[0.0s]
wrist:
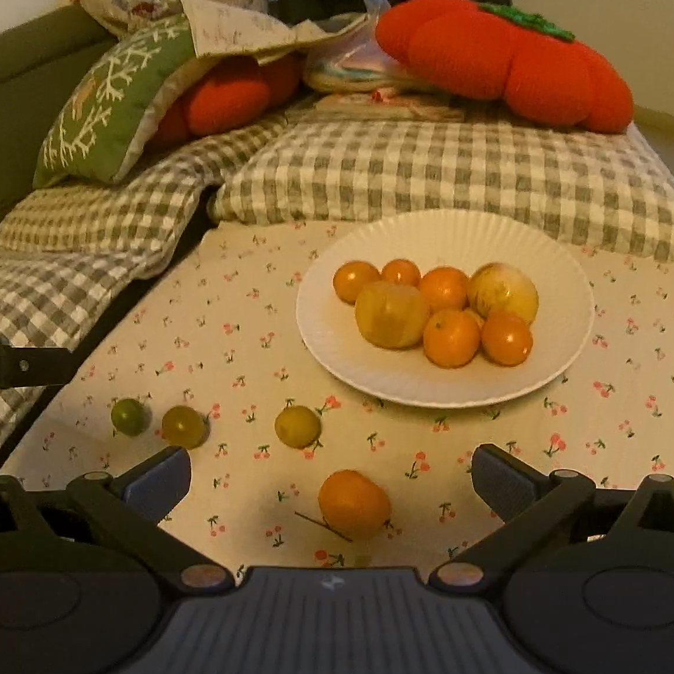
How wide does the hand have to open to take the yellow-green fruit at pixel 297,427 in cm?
3.0
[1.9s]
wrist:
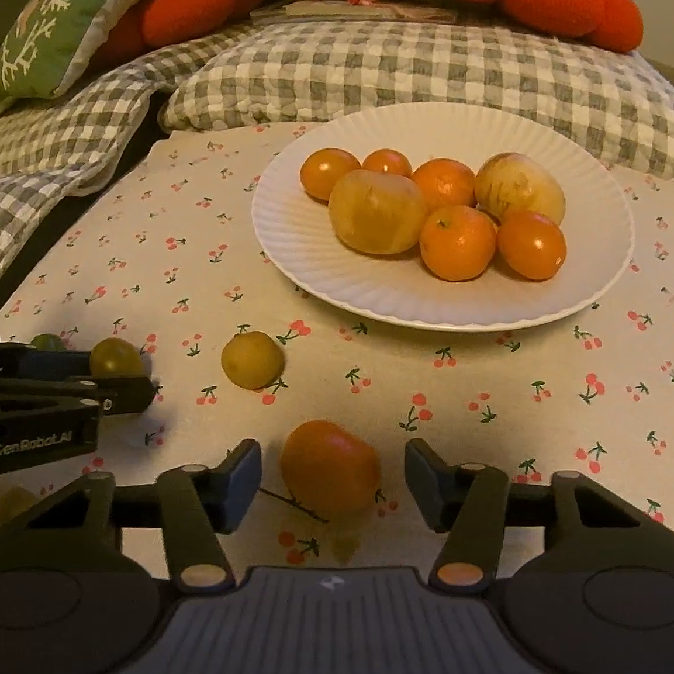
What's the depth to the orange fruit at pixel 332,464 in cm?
14.8
